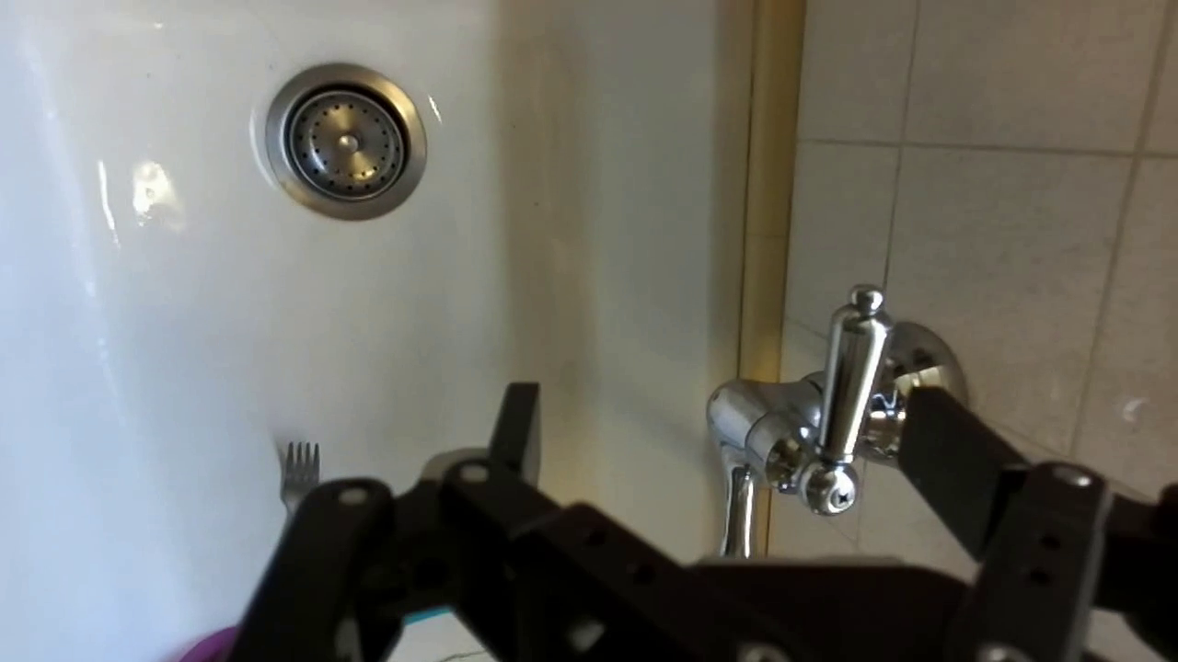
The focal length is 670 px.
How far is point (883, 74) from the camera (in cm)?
32.5
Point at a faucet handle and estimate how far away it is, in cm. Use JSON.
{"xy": [860, 323], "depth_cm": 22.4}
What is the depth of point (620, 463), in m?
0.587
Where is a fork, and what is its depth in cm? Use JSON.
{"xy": [300, 465], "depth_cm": 55.7}
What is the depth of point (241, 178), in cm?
49.0
